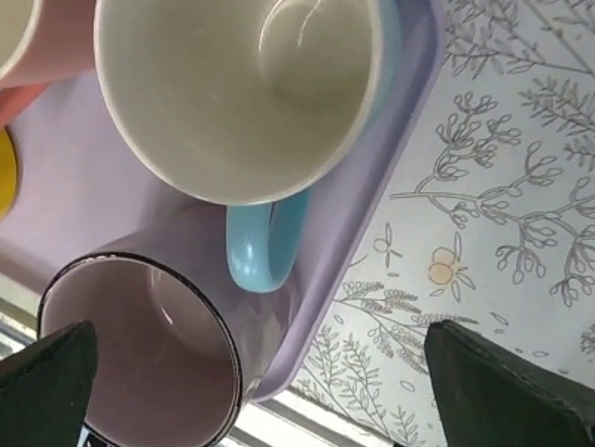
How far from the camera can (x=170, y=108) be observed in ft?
0.599

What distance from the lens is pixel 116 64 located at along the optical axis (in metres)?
0.168

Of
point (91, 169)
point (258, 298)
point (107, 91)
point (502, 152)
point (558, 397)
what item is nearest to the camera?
point (558, 397)

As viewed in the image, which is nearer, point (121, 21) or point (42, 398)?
point (42, 398)

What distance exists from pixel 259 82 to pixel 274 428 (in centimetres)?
18.5

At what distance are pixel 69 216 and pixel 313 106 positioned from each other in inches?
5.99

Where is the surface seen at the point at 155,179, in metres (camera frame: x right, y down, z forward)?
(-0.071, -0.022, 0.290)

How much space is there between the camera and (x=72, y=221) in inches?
12.24

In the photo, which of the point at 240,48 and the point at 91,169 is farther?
the point at 91,169

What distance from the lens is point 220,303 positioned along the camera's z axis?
200 mm

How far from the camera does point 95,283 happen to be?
0.772ft

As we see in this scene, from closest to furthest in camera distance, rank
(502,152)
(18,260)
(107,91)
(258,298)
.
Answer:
(107,91), (258,298), (502,152), (18,260)

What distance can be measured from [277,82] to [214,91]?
1.92 inches

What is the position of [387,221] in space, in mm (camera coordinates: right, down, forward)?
(40, -1, 266)

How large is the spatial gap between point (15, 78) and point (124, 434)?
0.470 feet

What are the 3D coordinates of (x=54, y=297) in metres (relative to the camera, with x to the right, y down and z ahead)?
(-0.094, 0.028, 0.218)

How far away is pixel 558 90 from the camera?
23.3 centimetres

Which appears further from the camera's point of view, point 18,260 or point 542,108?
point 18,260

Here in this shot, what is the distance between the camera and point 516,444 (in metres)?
0.096

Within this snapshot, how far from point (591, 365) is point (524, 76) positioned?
0.421ft

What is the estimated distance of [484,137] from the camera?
0.245 m

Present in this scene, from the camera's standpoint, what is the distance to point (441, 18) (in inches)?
9.28

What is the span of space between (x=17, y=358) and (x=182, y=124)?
9.6 centimetres
